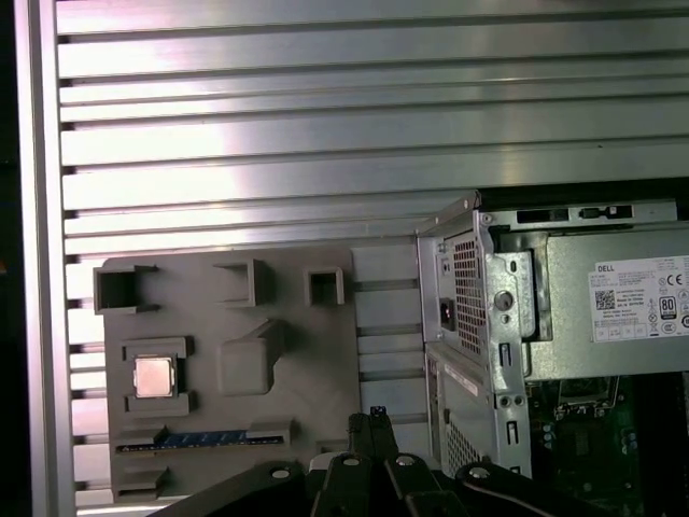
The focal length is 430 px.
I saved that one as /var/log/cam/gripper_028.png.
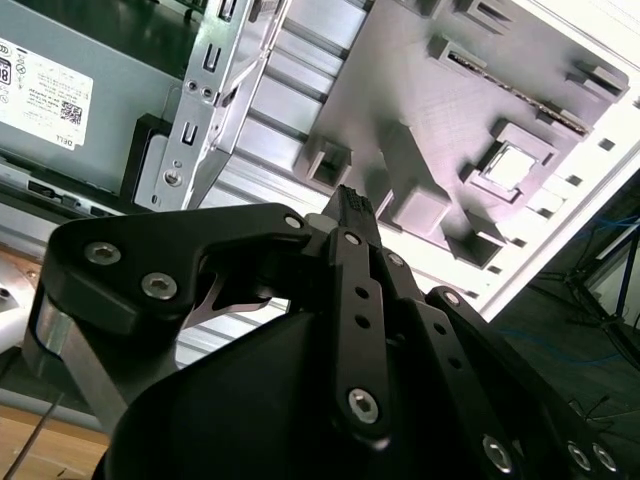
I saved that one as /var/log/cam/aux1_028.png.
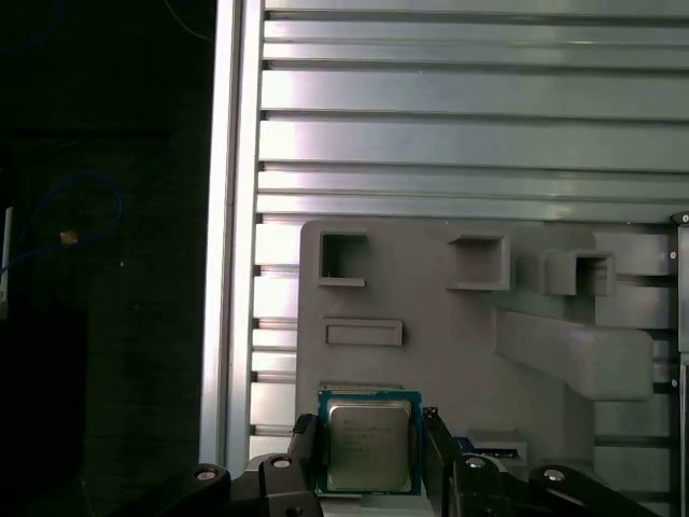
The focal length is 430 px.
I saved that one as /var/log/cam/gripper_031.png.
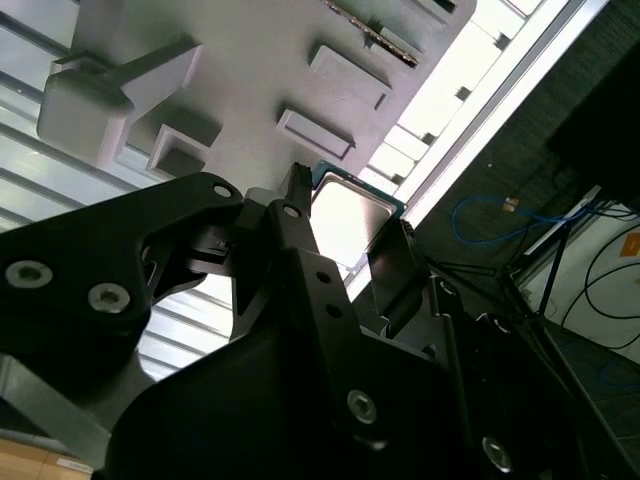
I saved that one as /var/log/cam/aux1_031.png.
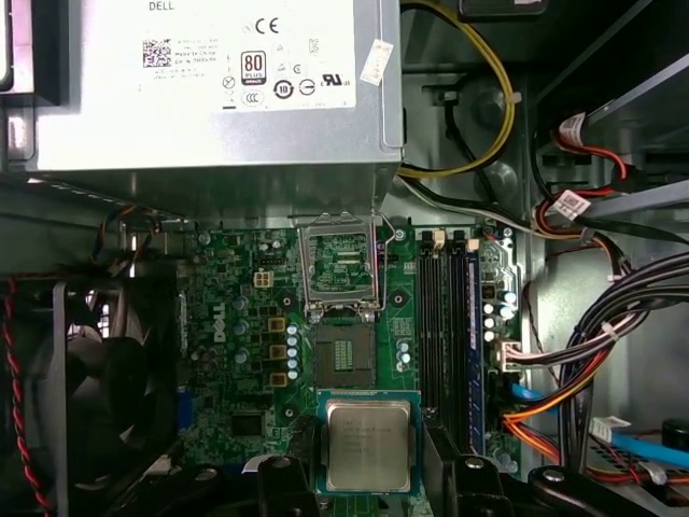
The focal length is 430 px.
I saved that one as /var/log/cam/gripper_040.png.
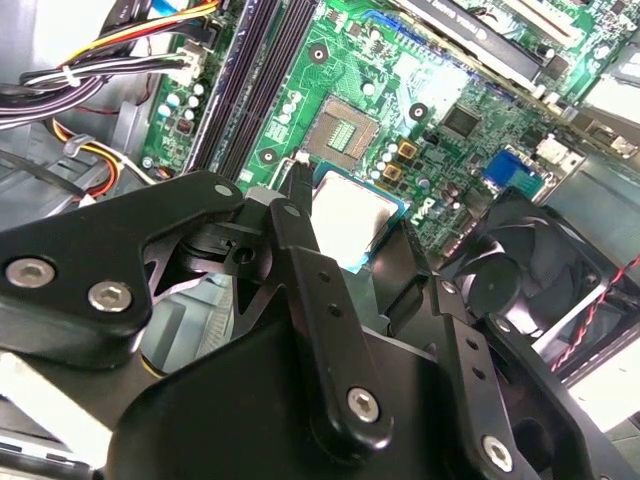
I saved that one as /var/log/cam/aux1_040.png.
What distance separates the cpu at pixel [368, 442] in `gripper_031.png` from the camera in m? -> The camera is separated from the cpu at pixel [368, 442] in `gripper_031.png` by 0.150 metres.
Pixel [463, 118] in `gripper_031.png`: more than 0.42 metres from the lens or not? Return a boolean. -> False
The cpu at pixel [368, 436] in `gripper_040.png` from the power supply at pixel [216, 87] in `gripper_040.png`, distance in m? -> The Euclidean distance from the cpu at pixel [368, 436] in `gripper_040.png` to the power supply at pixel [216, 87] in `gripper_040.png` measures 0.133 metres.
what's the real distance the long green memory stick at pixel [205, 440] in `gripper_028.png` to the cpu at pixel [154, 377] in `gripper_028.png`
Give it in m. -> The direct distance between the long green memory stick at pixel [205, 440] in `gripper_028.png` and the cpu at pixel [154, 377] in `gripper_028.png` works out to 0.067 metres.
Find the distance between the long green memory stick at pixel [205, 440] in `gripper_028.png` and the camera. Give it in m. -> The z-distance from the camera to the long green memory stick at pixel [205, 440] in `gripper_028.png` is 0.353 metres.
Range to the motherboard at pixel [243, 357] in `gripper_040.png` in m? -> The estimated depth of the motherboard at pixel [243, 357] in `gripper_040.png` from the camera is 0.281 metres.
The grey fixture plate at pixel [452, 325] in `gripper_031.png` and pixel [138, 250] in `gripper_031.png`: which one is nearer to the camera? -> Between pixel [138, 250] in `gripper_031.png` and the grey fixture plate at pixel [452, 325] in `gripper_031.png`, the nearer to the camera turns out to be the grey fixture plate at pixel [452, 325] in `gripper_031.png`.
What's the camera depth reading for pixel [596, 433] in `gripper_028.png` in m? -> The photo places pixel [596, 433] in `gripper_028.png` at a depth of 0.363 metres.
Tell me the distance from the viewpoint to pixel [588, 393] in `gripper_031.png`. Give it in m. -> In camera coordinates, pixel [588, 393] in `gripper_031.png` has a depth of 0.174 metres.
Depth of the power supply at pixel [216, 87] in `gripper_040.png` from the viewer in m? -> In camera coordinates, the power supply at pixel [216, 87] in `gripper_040.png` has a depth of 0.148 metres.
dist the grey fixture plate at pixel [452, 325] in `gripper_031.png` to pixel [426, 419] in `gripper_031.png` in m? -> The segment joining the grey fixture plate at pixel [452, 325] in `gripper_031.png` and pixel [426, 419] in `gripper_031.png` has a length of 0.172 metres.
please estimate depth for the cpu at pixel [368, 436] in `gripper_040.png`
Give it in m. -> In camera coordinates, the cpu at pixel [368, 436] in `gripper_040.png` has a depth of 0.149 metres.
